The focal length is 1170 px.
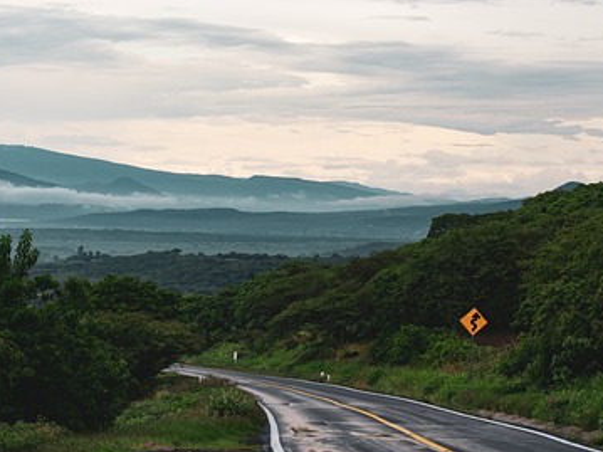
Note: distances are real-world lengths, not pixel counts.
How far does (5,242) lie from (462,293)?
4466 cm

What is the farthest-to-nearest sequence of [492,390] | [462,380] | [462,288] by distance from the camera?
[462,288], [462,380], [492,390]

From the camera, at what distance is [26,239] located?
26.9m

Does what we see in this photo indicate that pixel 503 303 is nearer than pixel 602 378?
No

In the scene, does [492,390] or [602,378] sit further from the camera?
[492,390]

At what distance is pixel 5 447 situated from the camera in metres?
22.2

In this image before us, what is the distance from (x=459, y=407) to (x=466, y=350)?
1710 cm

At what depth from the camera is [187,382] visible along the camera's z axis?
66.5 meters

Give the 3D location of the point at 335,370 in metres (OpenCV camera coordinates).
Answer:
(2.06, 8.86, 71.69)

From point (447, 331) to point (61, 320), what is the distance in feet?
130

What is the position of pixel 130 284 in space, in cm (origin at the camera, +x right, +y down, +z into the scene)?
(-903, 310, 6138)

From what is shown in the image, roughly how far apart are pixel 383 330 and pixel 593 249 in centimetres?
3581

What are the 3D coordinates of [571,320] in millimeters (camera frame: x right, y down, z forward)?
(8082, 2813, 35084)

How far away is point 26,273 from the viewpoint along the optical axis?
88.2ft

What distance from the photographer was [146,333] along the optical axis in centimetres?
5378

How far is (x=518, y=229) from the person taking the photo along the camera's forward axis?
70830mm

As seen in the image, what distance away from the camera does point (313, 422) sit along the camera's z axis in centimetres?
3071

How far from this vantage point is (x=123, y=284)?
60937mm

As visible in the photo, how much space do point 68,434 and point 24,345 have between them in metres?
2.47

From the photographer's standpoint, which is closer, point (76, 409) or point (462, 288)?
point (76, 409)

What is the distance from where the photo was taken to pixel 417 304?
71309mm

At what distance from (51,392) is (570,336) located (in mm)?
15145

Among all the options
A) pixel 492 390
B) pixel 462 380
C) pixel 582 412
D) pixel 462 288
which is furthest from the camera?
pixel 462 288
